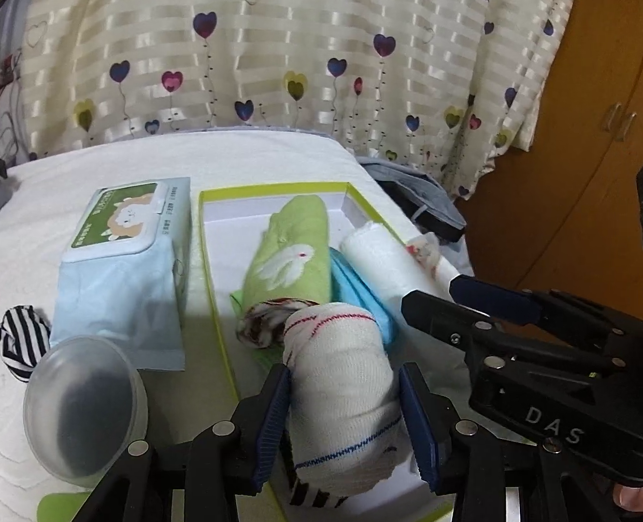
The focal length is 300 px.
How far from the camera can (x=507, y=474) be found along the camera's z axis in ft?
0.167

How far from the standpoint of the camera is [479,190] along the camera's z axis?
2.978 ft

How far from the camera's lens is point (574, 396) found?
0.196ft

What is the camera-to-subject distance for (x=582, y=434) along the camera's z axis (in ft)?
0.155

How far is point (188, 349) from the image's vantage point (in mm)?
171

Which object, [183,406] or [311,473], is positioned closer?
[311,473]

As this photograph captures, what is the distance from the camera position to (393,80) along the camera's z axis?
670mm

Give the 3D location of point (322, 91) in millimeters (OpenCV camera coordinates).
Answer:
(-5, -396, 613)

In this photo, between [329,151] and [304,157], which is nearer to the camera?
[304,157]

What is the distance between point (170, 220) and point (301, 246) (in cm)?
8.4

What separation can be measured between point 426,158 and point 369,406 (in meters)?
0.881

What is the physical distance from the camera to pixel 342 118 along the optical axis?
69.5 centimetres

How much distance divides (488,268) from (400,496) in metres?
0.968

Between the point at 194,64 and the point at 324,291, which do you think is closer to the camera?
the point at 324,291

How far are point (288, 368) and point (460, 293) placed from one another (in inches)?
4.53

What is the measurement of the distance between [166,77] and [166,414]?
627 mm

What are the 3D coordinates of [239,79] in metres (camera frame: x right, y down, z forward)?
(-0.171, -0.373, 0.513)

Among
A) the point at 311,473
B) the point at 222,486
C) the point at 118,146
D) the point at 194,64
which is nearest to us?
the point at 222,486

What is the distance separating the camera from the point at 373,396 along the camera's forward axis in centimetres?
9.5

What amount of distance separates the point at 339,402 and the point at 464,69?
2.943 feet

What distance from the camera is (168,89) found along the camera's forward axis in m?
0.495

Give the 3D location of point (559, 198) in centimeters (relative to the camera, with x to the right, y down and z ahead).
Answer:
(66.7, -20.4, 63.9)

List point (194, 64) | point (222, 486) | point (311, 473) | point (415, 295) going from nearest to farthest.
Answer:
point (222, 486), point (311, 473), point (415, 295), point (194, 64)
